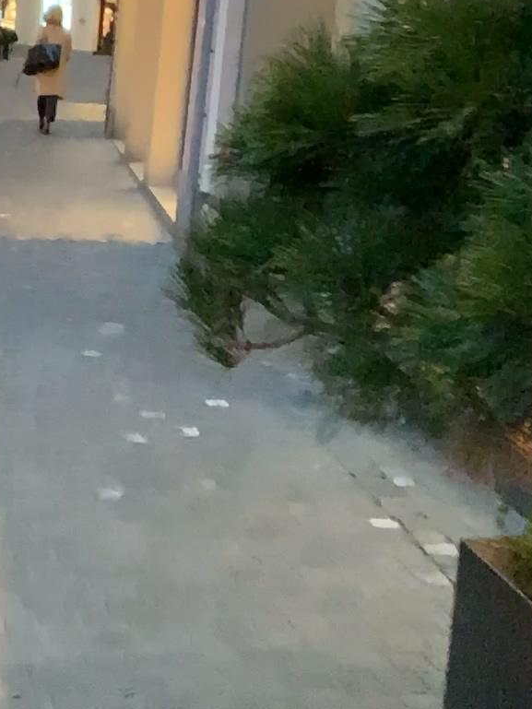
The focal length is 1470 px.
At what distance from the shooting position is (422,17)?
1.74 meters

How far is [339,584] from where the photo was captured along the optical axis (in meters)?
3.58

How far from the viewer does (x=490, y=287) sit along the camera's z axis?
145 centimetres

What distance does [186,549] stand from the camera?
147 inches

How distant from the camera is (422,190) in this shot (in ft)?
5.55

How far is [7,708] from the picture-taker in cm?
277
